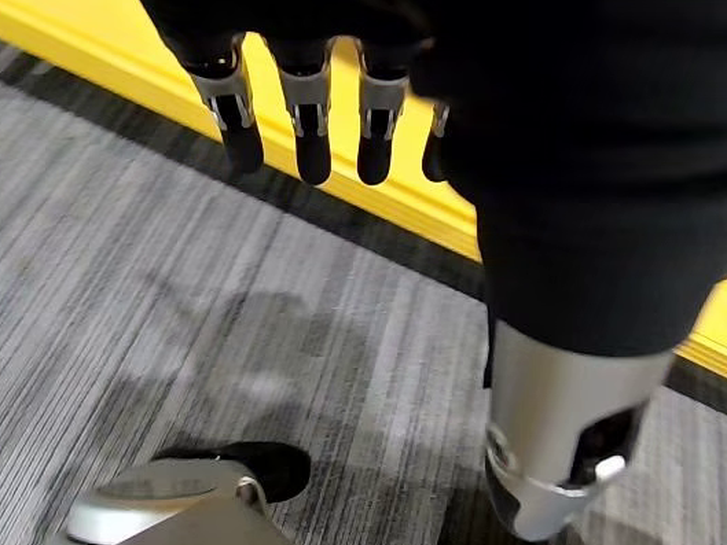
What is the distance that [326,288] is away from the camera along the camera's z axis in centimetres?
61.1

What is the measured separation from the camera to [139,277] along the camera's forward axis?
0.550 meters

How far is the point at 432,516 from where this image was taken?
54.5 cm

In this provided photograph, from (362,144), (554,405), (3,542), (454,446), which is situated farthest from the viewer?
(454,446)

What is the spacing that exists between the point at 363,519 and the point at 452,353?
0.259 meters

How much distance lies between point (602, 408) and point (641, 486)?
758 millimetres

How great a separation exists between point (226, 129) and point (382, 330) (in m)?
0.488

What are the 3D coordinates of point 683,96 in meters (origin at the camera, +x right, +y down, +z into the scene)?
(0.034, -0.019, 0.044)

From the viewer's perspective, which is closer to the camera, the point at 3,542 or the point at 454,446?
the point at 3,542

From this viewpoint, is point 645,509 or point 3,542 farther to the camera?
point 645,509

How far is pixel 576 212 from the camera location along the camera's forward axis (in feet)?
0.173

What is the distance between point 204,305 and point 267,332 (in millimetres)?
91

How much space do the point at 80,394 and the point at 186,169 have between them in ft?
1.085

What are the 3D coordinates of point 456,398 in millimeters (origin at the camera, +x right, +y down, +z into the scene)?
(138, 187, 610)

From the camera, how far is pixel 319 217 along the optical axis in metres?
0.643

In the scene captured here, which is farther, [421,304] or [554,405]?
[421,304]

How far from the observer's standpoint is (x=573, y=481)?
2.78 inches

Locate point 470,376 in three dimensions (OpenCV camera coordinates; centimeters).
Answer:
(16.2, 15.7, 62.2)

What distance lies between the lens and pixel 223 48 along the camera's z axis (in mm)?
102

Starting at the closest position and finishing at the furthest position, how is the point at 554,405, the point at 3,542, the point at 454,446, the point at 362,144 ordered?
the point at 554,405, the point at 362,144, the point at 3,542, the point at 454,446

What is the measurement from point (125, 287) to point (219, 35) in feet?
1.759

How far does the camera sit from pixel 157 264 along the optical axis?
1.844 feet

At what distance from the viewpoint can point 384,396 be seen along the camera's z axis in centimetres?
58.0
